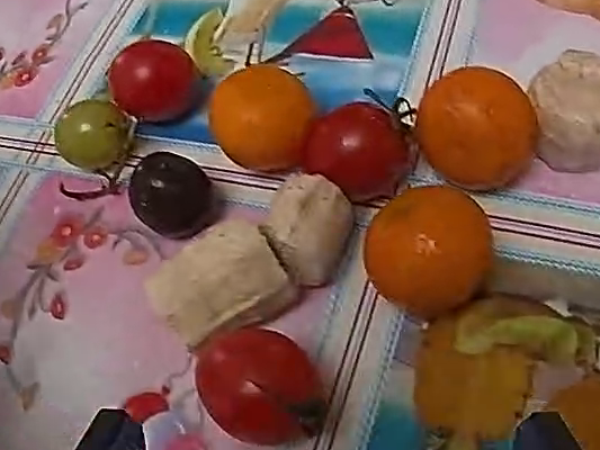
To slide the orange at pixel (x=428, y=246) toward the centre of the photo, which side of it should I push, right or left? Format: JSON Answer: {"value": "right"}
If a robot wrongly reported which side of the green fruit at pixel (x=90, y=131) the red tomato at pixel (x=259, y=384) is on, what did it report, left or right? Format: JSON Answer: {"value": "left"}
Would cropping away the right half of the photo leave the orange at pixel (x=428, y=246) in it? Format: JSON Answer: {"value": "no"}
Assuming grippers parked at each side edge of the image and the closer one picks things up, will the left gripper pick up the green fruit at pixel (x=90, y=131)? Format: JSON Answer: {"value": "yes"}
